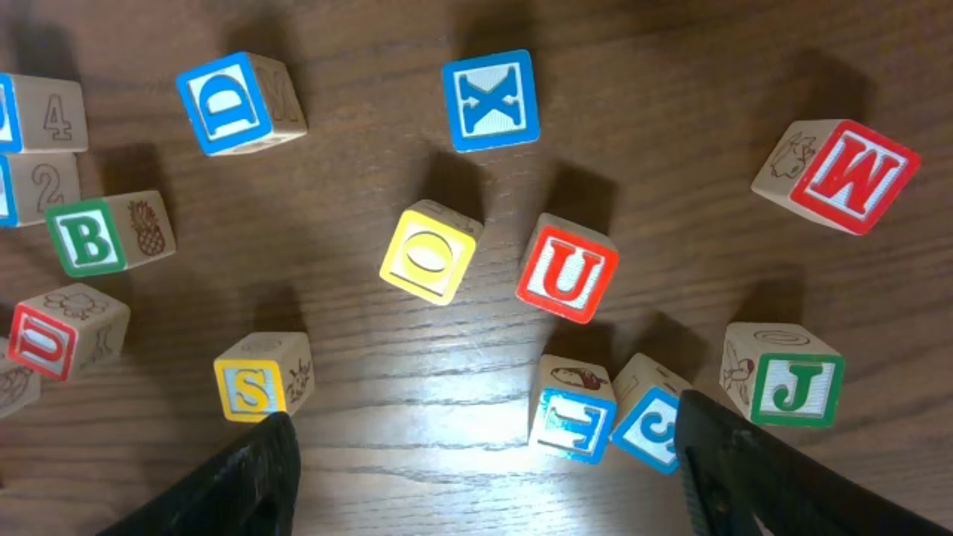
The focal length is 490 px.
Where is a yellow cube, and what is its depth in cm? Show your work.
Position in the image: (435, 238)
Endpoints: (395, 234), (466, 267)
Apparent size = √((466 - 395)² + (267 - 234)²) = 78 px
True size ≈ 2.9 cm
Depth = focal length × true size / apparent size = 490 × 2.9 / 78 = 18.2 cm
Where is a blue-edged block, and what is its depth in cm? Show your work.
Position in the image: (487, 82)
Endpoints: (484, 57), (499, 146)
Apparent size = √((499 - 484)² + (146 - 57)²) = 90 px
True size ≈ 3.0 cm
Depth = focal length × true size / apparent size = 490 × 3.0 / 90 = 16.3 cm
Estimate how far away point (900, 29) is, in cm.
17.1
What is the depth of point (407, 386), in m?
0.232
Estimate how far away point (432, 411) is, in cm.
23.4
